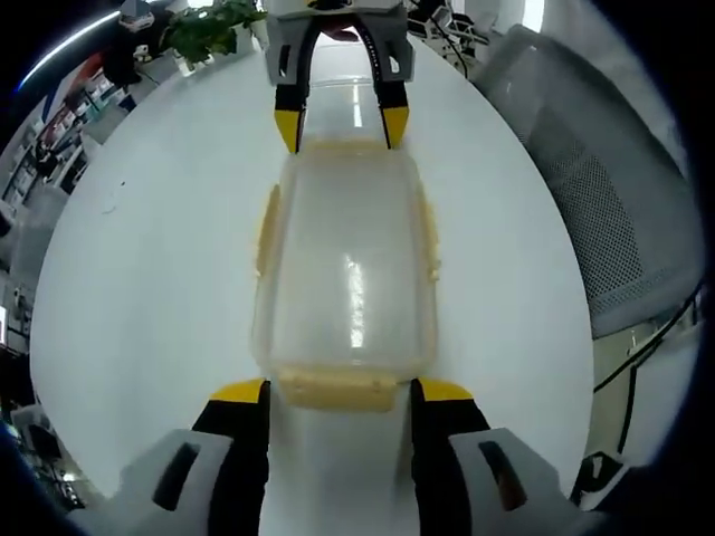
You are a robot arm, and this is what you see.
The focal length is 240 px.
[INFO] the point at (x=485, y=357) depth (from camera): 0.125 meters
[INFO] the container at (x=344, y=268) camera depth: 0.153 meters
[INFO] the container at (x=344, y=268) → the point at (x=507, y=99) length: 0.395 meters
[INFO] distant one of the point at (x=343, y=281), the point at (x=507, y=99): The point at (x=507, y=99)
